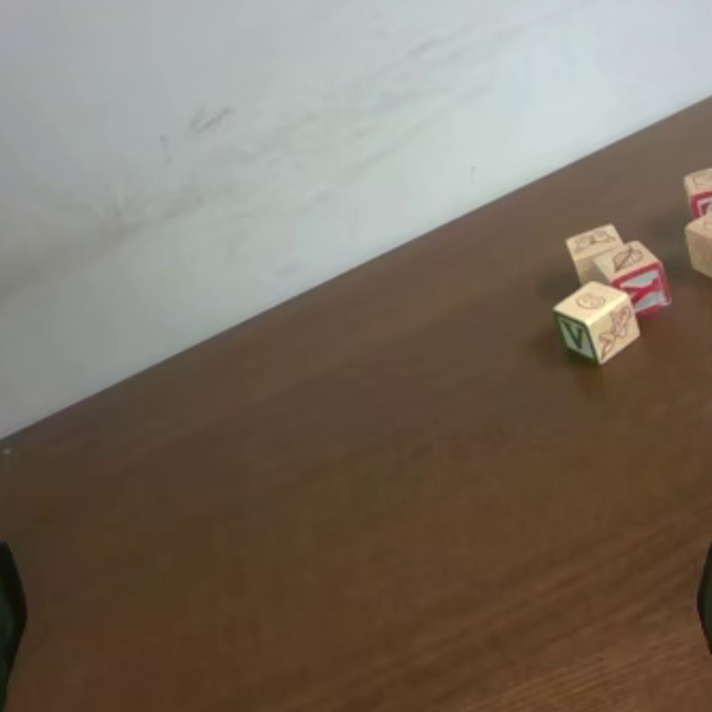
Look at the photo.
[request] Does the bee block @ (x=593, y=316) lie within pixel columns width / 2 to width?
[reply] yes
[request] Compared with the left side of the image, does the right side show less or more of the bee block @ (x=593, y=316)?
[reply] more
